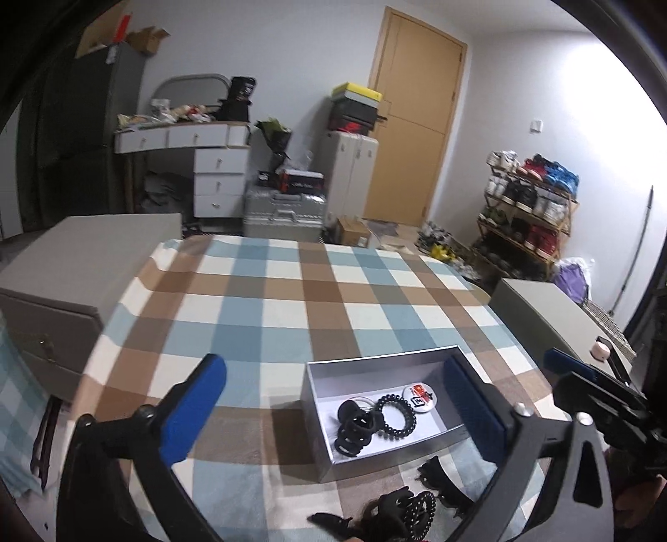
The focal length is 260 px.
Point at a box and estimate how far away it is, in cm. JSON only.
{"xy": [350, 232], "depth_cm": 151.0}
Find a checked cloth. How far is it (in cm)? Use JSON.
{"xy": [272, 305], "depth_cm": 37.5}
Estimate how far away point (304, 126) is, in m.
1.742
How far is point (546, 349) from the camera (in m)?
0.385
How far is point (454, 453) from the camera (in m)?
0.211
